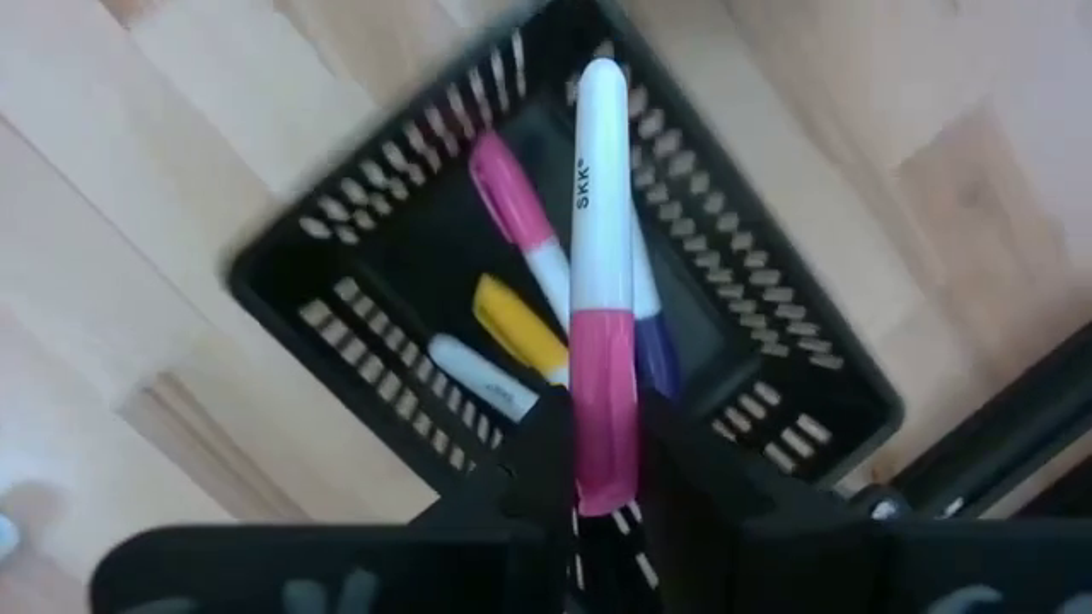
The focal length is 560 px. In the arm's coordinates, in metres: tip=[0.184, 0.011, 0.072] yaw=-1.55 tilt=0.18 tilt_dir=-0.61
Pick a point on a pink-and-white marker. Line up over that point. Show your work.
Pink-and-white marker: pixel (596, 256)
Spot straight below the gripper: (602, 404)
Error right in the picture: about -0.001 m
Error up in the picture: about 0.029 m
Picture right, in the arm's axes = (cos(yaw), sin(yaw)) = (cos(-1.55), sin(-1.55)) = (0.021, -1.000)
Picture up, in the arm's axes = (-sin(yaw), cos(yaw)) = (1.000, 0.021)
Move = error right * picture right + error up * picture up = -0.001 * (0.021, -1.000) + 0.029 * (1.000, 0.021) = (0.029, 0.002) m
Target = tip + move = (0.184, 0.011) + (0.029, 0.002) = (0.213, 0.013) m
Length of the move = sqrt(0.029^2 + 0.002^2) = 0.029 m
Lined up before moving (within 0.02 m)? 0.029 >= 0.02, so no
